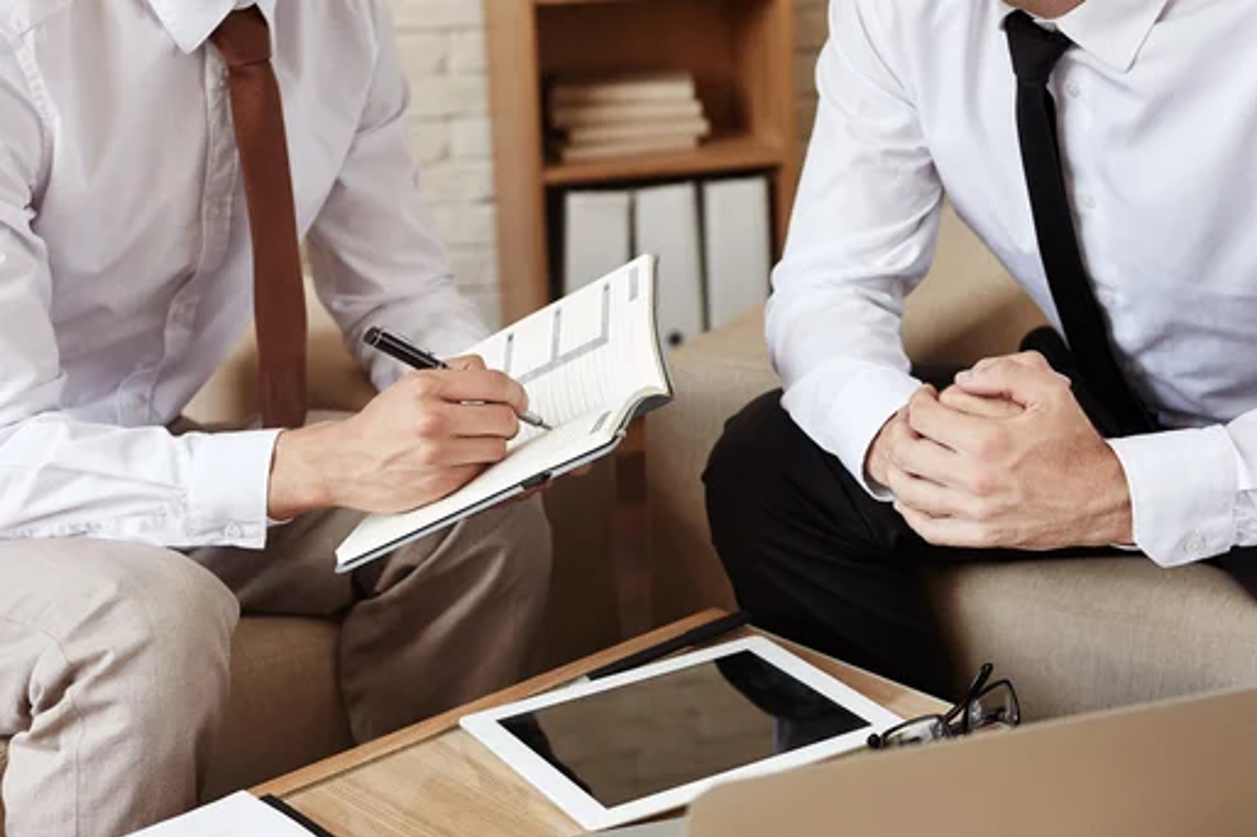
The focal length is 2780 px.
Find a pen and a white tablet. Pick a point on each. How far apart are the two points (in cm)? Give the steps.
Pen: pixel (426, 363), depth ≈ 170.0 cm
White tablet: pixel (676, 728), depth ≈ 152.4 cm
Difference in the image plane ≈ 26.0 cm
Depth difference = 170.0 - 152.4 = 17.6 cm
Total distance = sqrt(difference in the image plane^2 + depth difference^2) = sqrt(26.0^2 + 17.6^2) = 31.4 cm
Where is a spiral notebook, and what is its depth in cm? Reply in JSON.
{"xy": [563, 387], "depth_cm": 163.6}
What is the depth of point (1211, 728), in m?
1.205
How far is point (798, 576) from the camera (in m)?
1.803
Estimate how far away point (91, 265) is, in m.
1.743
